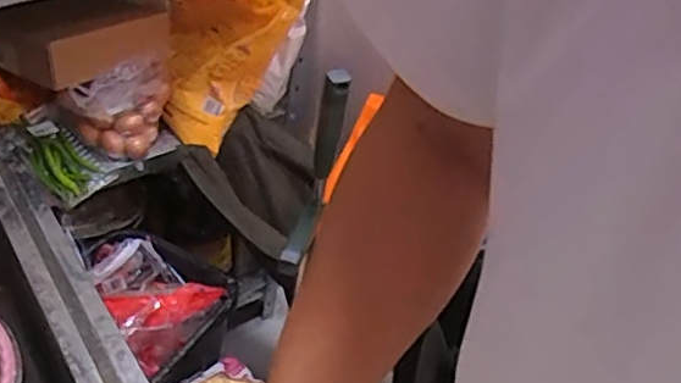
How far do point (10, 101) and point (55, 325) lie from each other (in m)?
0.670

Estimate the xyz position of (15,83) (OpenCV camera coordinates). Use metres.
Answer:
(-0.624, -0.211, 1.261)

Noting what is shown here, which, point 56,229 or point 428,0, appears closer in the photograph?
point 428,0

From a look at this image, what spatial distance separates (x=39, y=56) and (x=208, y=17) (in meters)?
0.327

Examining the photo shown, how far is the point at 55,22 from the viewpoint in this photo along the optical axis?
1215 millimetres

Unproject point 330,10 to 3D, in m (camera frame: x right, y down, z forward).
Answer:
(-0.030, -0.346, 1.389)

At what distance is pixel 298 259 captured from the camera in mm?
924

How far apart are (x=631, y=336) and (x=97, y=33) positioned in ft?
3.674

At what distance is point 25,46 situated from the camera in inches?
46.91

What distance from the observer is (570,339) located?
0.981 feet

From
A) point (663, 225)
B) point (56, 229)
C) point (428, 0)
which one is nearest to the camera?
point (663, 225)

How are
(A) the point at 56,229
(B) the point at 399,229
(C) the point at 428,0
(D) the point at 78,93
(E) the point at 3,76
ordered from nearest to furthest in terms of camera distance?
(C) the point at 428,0
(B) the point at 399,229
(A) the point at 56,229
(D) the point at 78,93
(E) the point at 3,76

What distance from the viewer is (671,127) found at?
23.7 cm

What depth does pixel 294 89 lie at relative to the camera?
1448 millimetres

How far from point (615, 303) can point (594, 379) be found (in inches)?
1.45

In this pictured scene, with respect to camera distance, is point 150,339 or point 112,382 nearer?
point 112,382

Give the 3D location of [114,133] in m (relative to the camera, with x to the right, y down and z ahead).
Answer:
(-0.420, -0.109, 1.241)

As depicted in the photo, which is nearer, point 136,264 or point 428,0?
point 428,0

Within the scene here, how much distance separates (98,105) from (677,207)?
108.9cm

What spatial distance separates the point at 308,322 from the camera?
16.27 inches

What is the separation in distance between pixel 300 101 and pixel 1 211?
723 millimetres

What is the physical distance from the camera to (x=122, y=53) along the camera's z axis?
1306mm

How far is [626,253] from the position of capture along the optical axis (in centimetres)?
26.4
